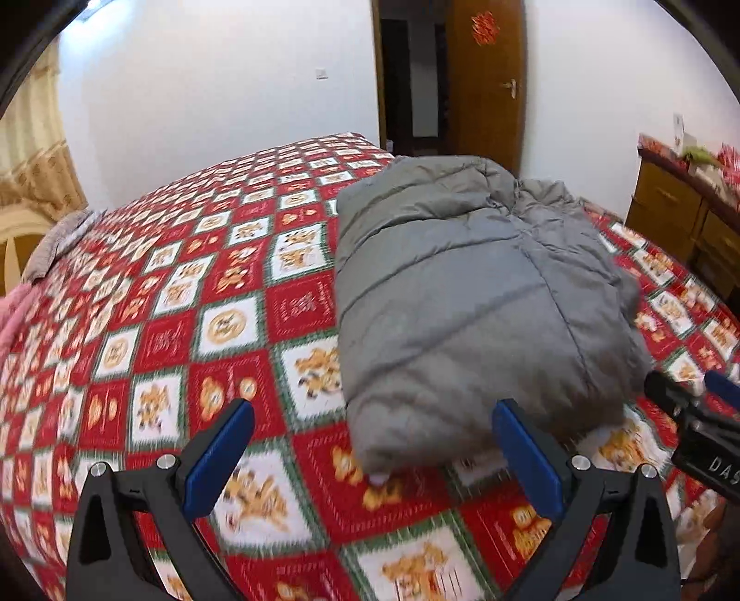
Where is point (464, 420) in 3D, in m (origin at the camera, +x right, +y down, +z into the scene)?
(0.051, 0.059, 0.146)

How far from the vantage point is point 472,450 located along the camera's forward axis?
0.152 m

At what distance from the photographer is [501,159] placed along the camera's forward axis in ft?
6.306

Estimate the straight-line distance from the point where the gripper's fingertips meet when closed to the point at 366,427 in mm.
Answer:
47

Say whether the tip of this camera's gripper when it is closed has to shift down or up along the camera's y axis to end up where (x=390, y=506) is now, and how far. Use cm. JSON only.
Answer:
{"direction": "down", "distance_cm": 10.6}

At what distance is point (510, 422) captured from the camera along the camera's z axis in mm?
91

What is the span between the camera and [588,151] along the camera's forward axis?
1.168m

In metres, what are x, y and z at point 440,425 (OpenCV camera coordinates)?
(0.039, 0.062, 0.149)

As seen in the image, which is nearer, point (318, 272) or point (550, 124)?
point (318, 272)

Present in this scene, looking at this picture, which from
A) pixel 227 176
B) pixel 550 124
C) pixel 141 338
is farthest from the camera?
pixel 550 124

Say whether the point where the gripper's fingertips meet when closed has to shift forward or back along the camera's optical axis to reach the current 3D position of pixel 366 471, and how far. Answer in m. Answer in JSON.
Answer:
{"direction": "forward", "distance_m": 0.042}

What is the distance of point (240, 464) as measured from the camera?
0.193m

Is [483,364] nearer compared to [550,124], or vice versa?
[483,364]

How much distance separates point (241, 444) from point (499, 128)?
2535 millimetres

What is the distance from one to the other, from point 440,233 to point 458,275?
0.158ft

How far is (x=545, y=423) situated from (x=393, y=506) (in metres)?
0.122

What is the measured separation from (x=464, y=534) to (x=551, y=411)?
0.372 feet

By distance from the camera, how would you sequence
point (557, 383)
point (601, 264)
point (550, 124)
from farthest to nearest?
point (550, 124), point (601, 264), point (557, 383)

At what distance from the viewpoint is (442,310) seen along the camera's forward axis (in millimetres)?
168

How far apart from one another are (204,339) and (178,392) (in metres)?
0.074

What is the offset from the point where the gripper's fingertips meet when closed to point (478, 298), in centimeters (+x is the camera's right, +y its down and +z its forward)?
(6.4, -4.5, 3.2)

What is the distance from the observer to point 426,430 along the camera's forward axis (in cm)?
15.2

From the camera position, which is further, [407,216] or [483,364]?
[407,216]

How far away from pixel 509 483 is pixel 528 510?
0.102 ft

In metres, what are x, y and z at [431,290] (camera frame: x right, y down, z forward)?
(0.038, -0.017, 0.179)

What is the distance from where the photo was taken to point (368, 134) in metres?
2.072

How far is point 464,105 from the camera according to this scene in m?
1.999
